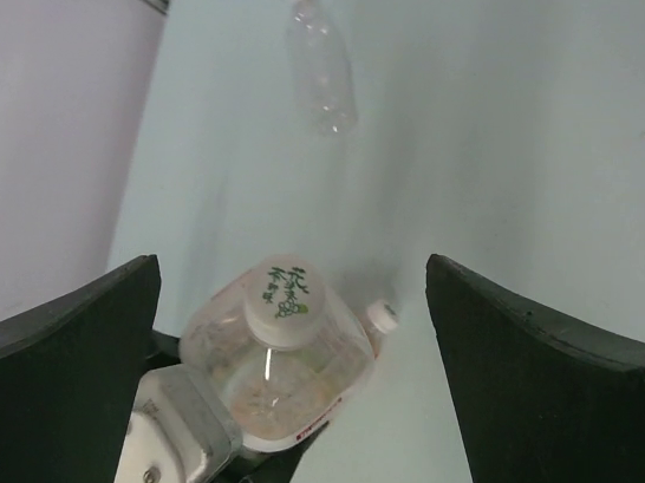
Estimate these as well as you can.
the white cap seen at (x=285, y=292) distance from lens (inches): 7
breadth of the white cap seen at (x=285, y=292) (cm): 3
